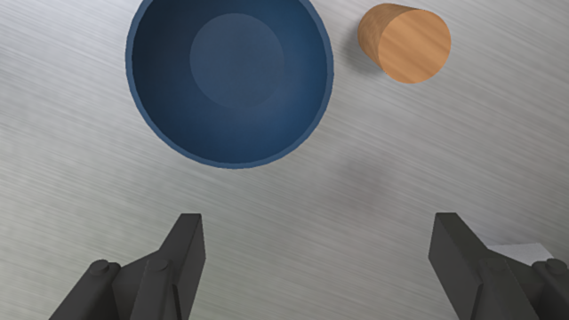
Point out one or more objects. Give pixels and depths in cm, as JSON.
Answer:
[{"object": "bowl", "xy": [229, 76], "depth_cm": 21.4}, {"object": "cylinder", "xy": [404, 41], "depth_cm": 15.8}]

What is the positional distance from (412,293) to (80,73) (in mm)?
241

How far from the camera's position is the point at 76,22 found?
0.208 m

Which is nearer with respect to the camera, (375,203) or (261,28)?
(261,28)

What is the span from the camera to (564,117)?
0.737 feet

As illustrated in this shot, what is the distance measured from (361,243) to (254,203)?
0.072 metres

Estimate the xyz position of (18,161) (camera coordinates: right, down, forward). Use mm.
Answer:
(-154, 1, 239)

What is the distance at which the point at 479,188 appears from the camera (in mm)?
242

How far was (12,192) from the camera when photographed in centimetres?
24.7

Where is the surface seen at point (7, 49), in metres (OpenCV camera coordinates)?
(-0.143, -0.057, 0.214)

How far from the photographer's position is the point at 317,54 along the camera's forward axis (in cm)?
19.1

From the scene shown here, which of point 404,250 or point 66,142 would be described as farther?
point 404,250

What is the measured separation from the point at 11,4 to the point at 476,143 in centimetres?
25.4

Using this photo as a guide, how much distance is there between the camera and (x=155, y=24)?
188mm

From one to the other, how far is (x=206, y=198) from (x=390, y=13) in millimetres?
146

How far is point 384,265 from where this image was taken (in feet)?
0.869

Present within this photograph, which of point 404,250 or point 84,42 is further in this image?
point 404,250

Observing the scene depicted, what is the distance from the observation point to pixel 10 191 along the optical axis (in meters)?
0.247
